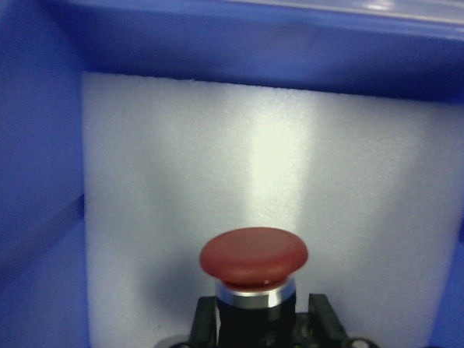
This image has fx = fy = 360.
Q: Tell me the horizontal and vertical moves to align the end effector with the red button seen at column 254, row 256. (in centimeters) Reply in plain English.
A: Shift it 0.5 centimetres to the left and 3.6 centimetres up.
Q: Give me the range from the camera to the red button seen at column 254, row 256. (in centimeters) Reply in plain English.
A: About 12.8 centimetres from the camera.
